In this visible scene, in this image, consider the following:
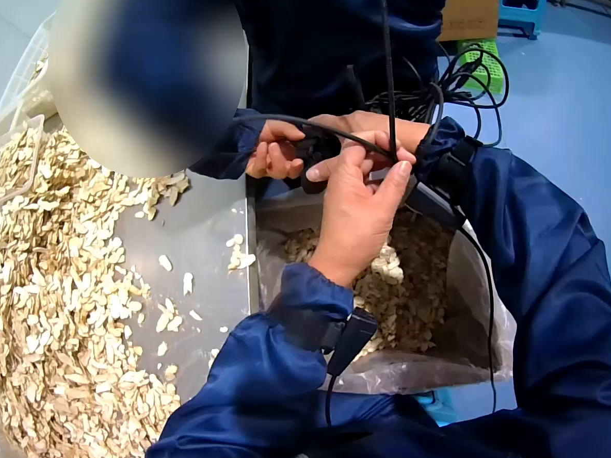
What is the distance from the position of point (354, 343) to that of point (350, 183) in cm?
15.0

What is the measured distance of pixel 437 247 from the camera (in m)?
0.868

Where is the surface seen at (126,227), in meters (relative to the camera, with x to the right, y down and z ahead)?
(-0.357, -0.005, 0.565)

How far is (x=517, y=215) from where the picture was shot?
248 millimetres

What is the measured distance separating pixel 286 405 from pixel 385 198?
0.657ft

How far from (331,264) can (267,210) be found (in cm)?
43.6

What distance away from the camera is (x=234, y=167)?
0.438m

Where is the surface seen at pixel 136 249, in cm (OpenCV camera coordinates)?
(-32.5, 3.8, 55.0)

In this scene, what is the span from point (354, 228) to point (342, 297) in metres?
0.060

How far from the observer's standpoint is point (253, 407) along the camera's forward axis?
0.764 feet

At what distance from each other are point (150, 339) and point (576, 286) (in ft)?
2.003

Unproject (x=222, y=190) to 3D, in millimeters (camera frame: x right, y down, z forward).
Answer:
(-140, -67, 525)

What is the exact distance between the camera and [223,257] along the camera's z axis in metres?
0.501

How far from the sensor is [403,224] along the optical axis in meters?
0.841

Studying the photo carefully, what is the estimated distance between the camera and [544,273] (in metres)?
0.218

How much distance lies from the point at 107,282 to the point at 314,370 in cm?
48.5

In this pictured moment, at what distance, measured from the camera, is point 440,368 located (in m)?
0.450

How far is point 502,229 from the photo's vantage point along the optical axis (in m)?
0.254
